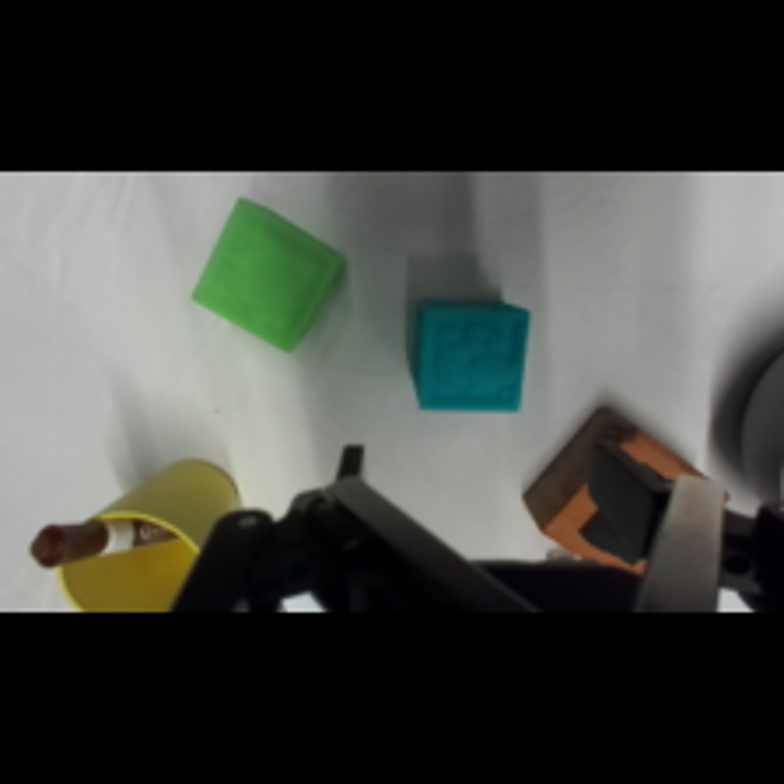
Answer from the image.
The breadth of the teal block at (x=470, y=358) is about 56 millimeters.
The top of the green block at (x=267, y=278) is 53 millimeters above the table.
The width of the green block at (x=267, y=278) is 57 millimeters.
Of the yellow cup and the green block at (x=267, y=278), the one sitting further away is the yellow cup.
